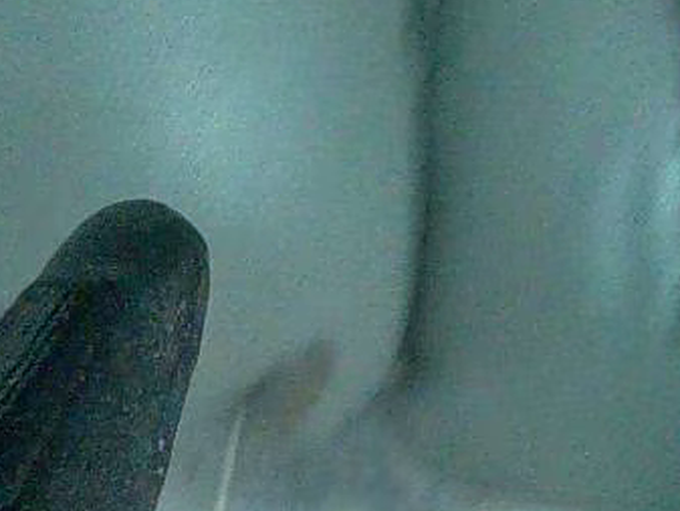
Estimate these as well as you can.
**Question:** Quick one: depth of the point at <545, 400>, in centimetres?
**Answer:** That's 23.8 cm.

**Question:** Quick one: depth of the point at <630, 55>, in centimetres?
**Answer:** That's 23.5 cm.

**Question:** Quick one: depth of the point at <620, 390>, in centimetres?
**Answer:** That's 22.9 cm.

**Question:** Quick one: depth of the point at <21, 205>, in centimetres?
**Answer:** That's 17.1 cm.

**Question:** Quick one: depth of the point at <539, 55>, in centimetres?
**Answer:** That's 24.3 cm.

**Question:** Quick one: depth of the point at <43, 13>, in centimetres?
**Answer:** That's 16.8 cm.

